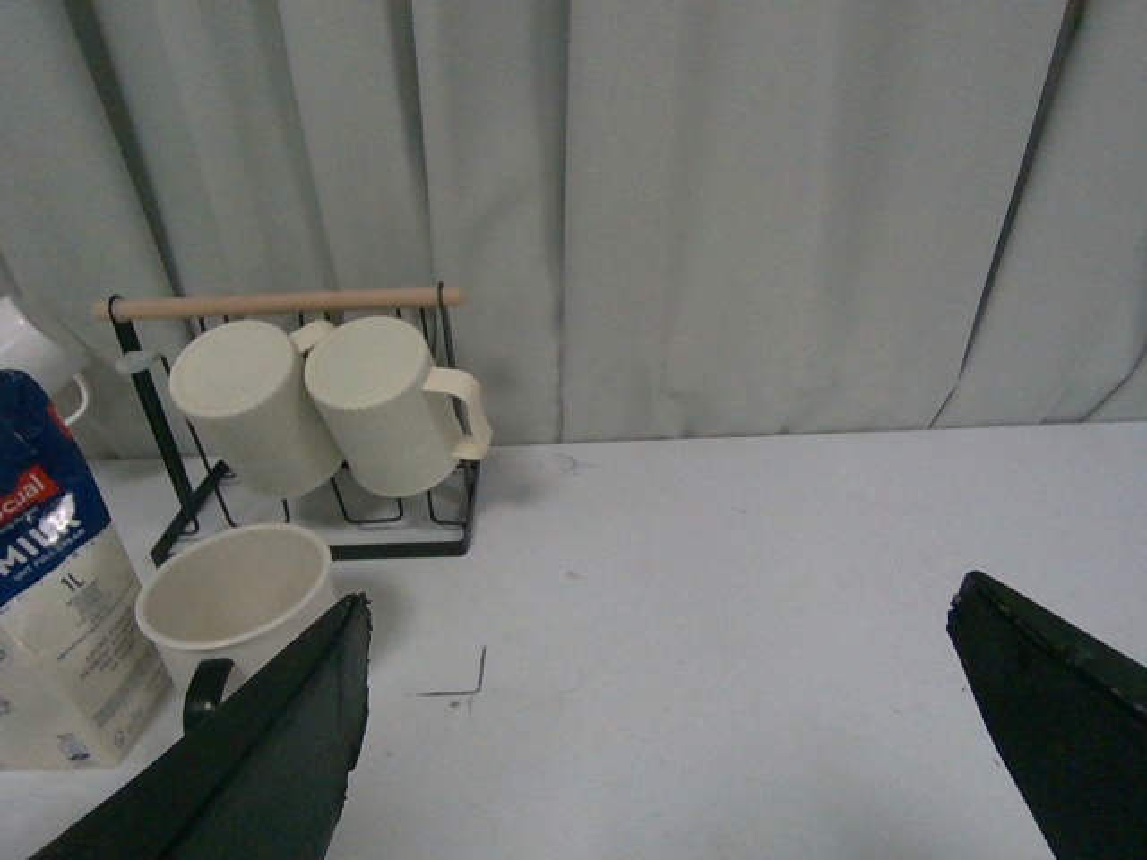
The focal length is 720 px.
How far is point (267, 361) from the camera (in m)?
0.42
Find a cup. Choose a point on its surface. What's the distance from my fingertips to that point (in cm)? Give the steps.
Where the fingertips would meet: at (630, 599), depth ≈ 10.0 cm
Cup: at (380, 393), depth ≈ 41.1 cm
Ahead = object depth − fingertip depth = 41.1 − 10.0 = 31.1 cm
Right of the fingertips ≈ -11.9 cm
Down from the fingertips ≈ -4.9 cm
Total distance = √(ahead² + right² + down²) = √(31.1² + (-11.9)² + (-4.9)²) = 33.7 cm
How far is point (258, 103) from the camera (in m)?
0.46
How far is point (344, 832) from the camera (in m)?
0.34
